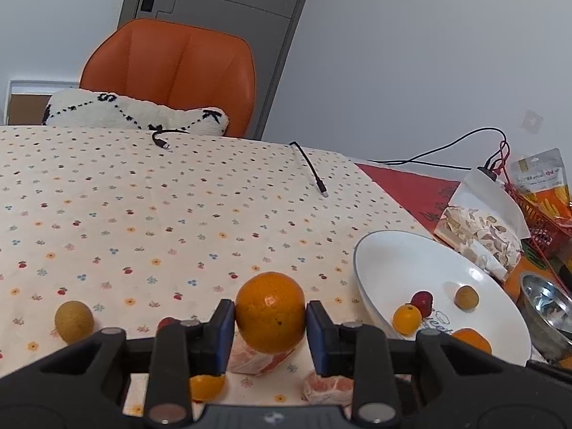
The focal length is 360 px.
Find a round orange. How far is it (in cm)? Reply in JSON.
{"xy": [270, 302], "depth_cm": 14.7}
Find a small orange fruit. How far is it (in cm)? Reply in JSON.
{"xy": [406, 320], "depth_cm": 28.0}
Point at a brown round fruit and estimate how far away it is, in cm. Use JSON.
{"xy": [467, 298], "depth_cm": 33.7}
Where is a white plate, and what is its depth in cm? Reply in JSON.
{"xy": [395, 263], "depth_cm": 36.3}
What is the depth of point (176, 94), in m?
0.913
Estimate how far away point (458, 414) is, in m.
0.054
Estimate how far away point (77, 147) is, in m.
0.414
